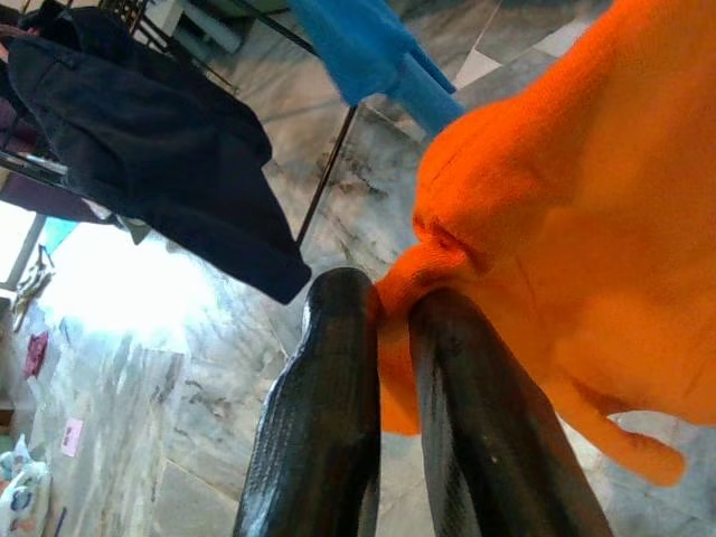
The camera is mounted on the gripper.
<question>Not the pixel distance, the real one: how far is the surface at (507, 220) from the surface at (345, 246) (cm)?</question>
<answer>About 103.9 centimeters, straight-line.</answer>
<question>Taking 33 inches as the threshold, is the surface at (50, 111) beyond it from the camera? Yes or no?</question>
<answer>no</answer>
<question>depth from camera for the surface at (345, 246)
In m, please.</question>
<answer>It's 1.113 meters away.</answer>
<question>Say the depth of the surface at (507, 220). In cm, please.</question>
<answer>Its depth is about 7.6 centimeters.</answer>
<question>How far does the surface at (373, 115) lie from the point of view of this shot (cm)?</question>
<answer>The surface at (373, 115) sits about 117.8 centimeters away.</answer>
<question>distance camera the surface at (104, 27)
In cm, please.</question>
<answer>The surface at (104, 27) sits about 50.4 centimeters away.</answer>
